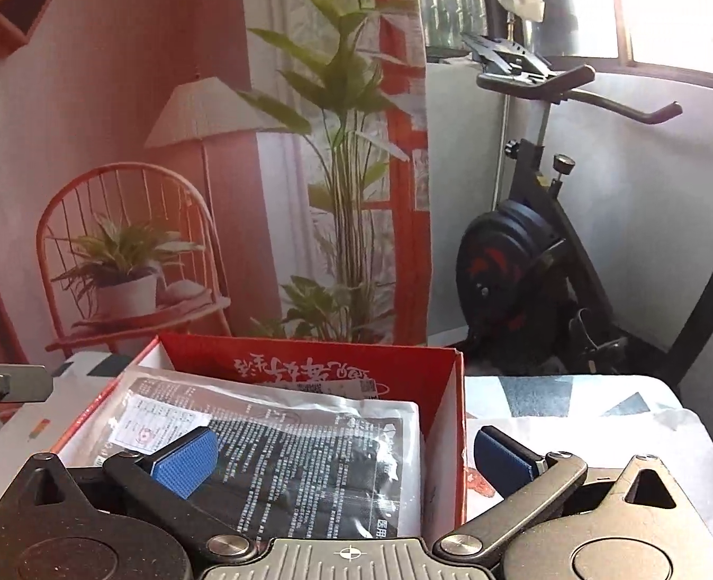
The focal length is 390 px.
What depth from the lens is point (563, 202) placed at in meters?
1.157

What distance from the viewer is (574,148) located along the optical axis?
1.059 metres

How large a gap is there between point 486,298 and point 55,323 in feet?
3.909

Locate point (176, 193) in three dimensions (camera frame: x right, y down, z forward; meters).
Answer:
(-0.363, -0.205, 0.733)

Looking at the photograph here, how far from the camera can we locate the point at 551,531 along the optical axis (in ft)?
0.176

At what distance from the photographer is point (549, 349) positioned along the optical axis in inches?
39.05

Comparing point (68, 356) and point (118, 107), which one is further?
point (68, 356)

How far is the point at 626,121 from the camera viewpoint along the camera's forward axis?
837mm

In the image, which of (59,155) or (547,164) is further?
(547,164)

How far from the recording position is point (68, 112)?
57.3cm

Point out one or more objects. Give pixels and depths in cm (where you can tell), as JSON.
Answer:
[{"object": "red box", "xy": [444, 390]}, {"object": "table", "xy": [629, 433], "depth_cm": 36.6}, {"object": "clear plastic packet", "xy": [280, 443]}]

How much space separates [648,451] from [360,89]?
0.822m

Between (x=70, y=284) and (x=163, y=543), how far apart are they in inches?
34.74

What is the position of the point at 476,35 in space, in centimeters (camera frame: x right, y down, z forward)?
(33.0, -71.3, 89.4)

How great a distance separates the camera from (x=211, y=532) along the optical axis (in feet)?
0.184

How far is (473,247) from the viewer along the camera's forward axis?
121.1 centimetres

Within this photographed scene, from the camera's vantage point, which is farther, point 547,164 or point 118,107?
point 547,164

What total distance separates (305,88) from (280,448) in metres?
0.721
